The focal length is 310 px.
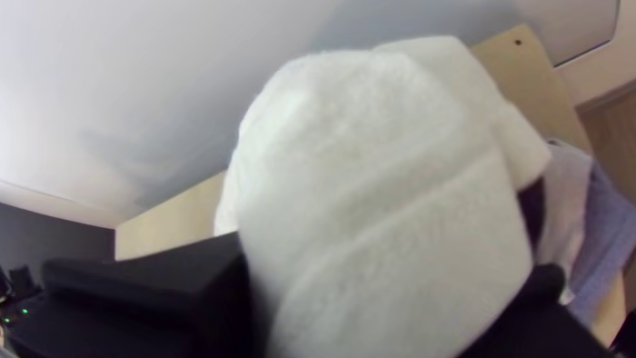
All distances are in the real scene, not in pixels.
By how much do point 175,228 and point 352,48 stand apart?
506mm

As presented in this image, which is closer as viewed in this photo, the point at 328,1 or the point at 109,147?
the point at 328,1

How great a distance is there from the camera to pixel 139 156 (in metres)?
0.728

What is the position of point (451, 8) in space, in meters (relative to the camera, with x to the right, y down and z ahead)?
(0.199, -0.244, 0.378)

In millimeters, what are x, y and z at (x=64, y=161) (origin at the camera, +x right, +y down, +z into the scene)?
(-753, -32, 706)

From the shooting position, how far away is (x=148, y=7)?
321 mm

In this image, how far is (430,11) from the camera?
0.385m

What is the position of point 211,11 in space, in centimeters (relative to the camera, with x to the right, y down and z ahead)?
(-14.0, -21.8, 35.1)

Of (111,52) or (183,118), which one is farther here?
(183,118)

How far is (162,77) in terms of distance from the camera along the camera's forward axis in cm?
46.1

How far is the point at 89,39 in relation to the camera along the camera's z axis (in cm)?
34.0

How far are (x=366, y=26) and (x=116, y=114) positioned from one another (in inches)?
20.18

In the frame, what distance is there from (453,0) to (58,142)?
0.919 m

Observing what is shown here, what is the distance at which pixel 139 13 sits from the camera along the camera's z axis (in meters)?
0.325

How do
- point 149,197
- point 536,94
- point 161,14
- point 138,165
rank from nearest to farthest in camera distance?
1. point 536,94
2. point 161,14
3. point 138,165
4. point 149,197

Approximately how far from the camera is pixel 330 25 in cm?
40.5

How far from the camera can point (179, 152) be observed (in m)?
0.725

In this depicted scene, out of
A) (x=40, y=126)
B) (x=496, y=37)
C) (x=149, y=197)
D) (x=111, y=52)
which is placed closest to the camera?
(x=496, y=37)

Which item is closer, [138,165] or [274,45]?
[274,45]

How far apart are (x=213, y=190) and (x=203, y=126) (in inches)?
6.41

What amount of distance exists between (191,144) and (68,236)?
153.2 cm

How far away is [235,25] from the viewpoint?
38.3 centimetres

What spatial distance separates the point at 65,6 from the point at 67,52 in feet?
0.336
